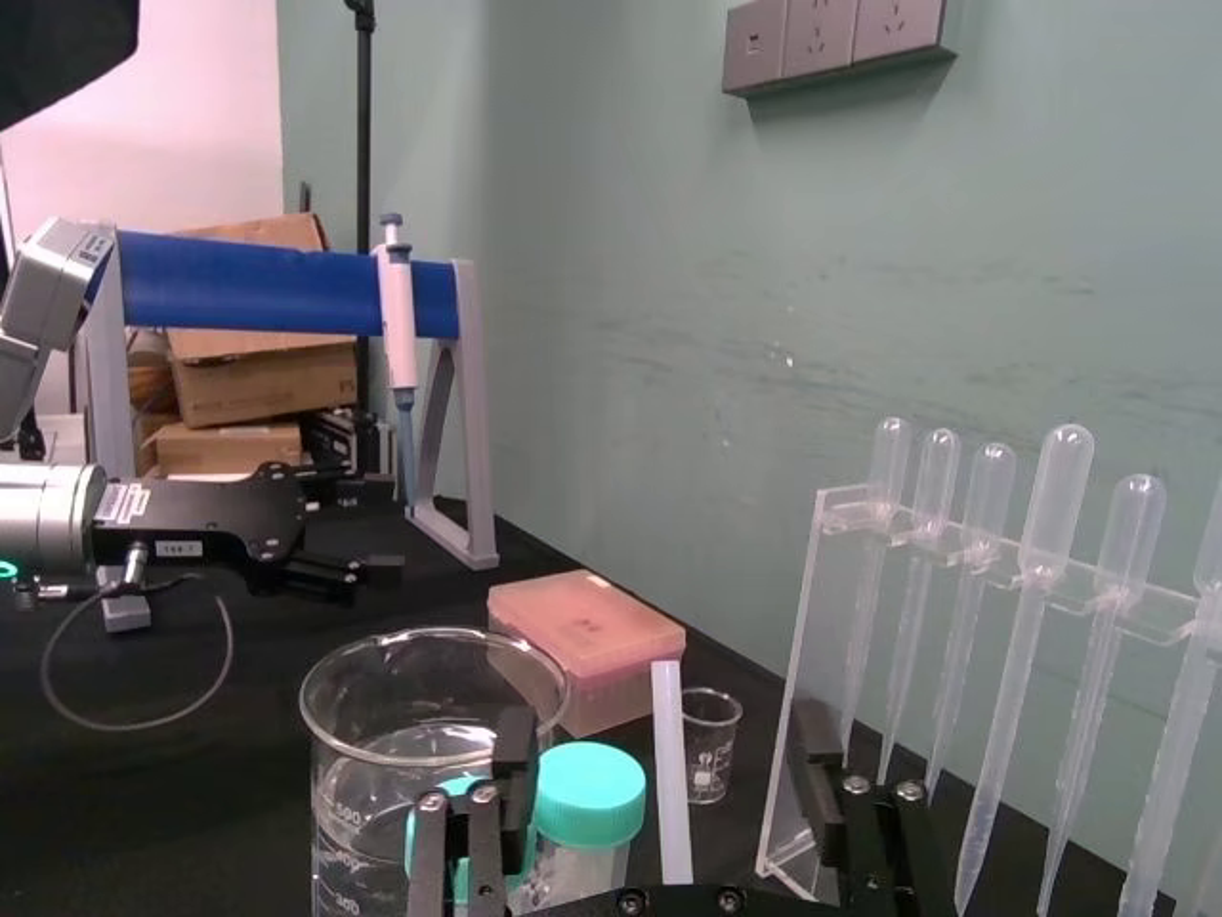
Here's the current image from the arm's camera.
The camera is 10.4 in above the table.
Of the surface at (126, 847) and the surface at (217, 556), the surface at (126, 847) is lower.
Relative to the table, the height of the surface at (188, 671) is 0.0 in.
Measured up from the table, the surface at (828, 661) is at 4.4 in.
